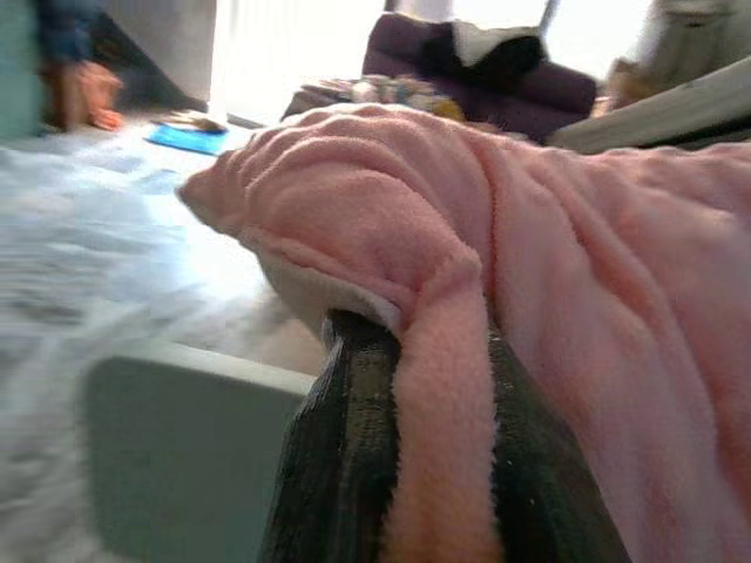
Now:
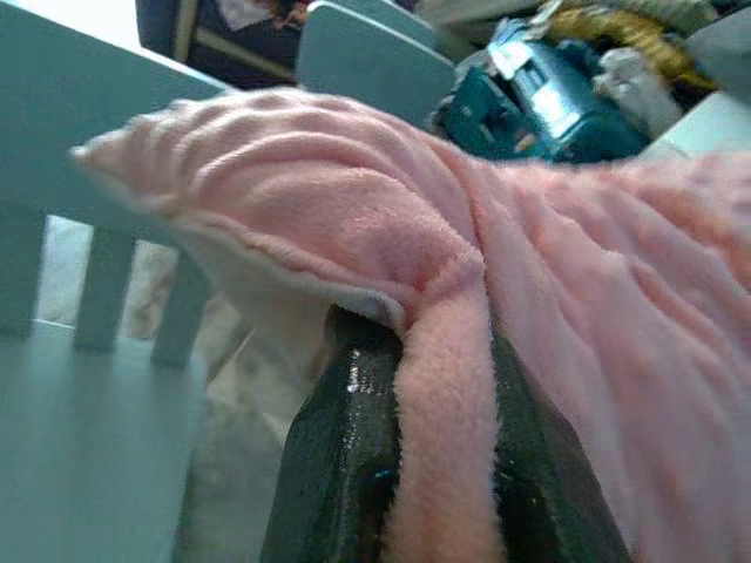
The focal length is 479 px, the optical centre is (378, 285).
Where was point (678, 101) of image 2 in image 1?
out of view
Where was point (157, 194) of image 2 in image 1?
moved
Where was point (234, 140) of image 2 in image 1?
moved
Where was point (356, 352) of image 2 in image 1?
on the gripper
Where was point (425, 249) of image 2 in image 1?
moved
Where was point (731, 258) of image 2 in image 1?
out of view
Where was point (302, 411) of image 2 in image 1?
on the gripper
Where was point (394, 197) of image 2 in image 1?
moved
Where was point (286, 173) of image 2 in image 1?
moved
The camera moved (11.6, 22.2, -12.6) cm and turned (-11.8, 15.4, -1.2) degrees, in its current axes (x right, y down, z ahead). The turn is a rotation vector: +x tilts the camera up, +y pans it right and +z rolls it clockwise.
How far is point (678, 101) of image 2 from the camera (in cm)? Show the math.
In image 1: out of view, so can't triangulate
Depth: about 91.5 cm
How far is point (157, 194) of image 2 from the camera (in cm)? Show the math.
In image 1: it moved, so can't triangulate
Depth: about 12.5 cm
